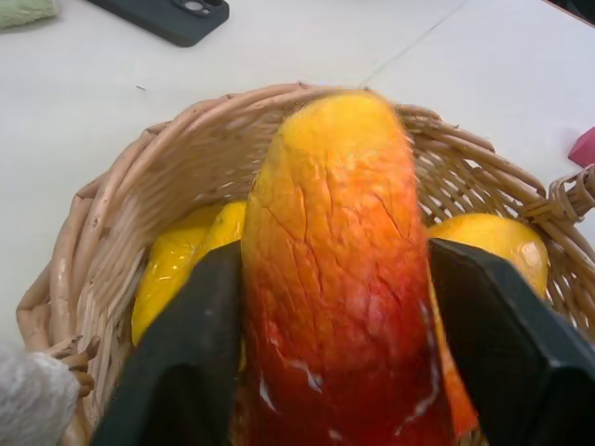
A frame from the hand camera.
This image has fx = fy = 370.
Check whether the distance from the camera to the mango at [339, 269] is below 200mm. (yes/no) Yes.
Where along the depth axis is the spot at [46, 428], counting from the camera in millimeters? 74mm.
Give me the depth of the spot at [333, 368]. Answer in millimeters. 71mm.
